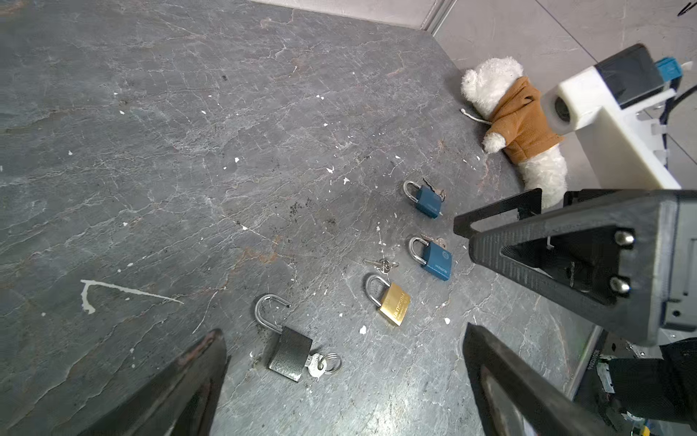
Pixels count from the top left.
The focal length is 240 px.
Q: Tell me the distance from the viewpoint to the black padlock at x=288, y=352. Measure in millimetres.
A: Somewhere near 202 mm.
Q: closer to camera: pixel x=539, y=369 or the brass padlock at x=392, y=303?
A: The brass padlock at x=392, y=303, by the look of it.
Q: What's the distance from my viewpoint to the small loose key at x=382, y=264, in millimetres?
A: Depth: 289 mm.
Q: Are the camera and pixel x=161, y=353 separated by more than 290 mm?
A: Nope.
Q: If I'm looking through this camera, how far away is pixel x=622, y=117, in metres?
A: Roughly 0.143 m.
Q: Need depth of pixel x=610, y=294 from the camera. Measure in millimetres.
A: The camera is 120 mm from pixel x=610, y=294.
